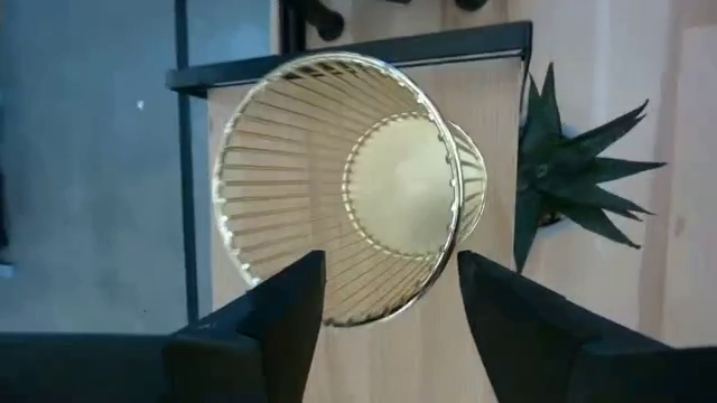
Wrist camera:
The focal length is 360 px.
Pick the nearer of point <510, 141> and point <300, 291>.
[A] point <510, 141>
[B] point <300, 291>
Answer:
B
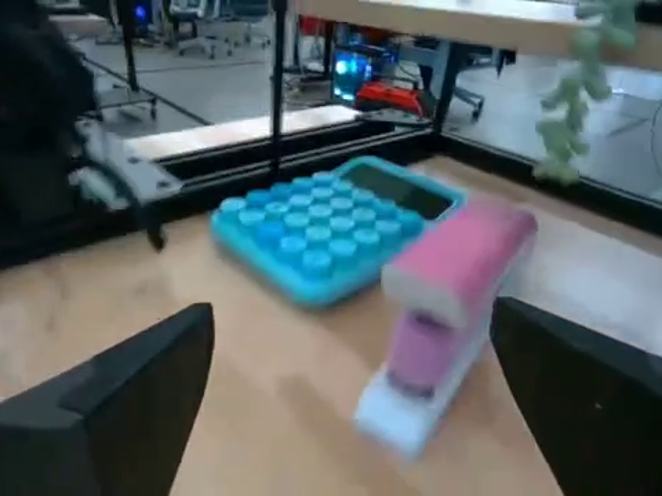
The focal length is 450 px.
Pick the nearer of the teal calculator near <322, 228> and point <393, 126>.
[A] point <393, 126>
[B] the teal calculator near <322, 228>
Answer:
B
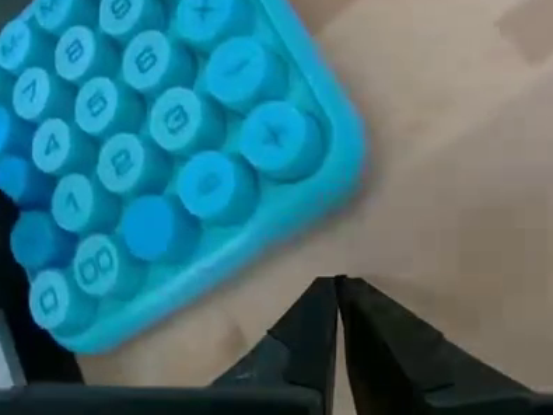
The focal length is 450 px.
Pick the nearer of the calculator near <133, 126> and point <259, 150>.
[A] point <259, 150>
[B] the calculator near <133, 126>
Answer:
A
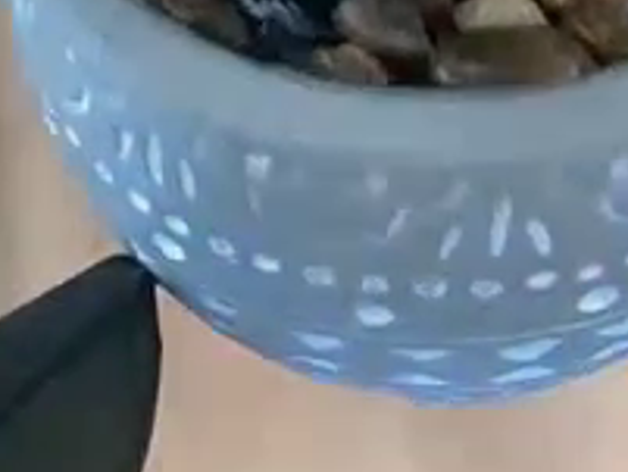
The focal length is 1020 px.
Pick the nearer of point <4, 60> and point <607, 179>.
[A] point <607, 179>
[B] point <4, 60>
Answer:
A
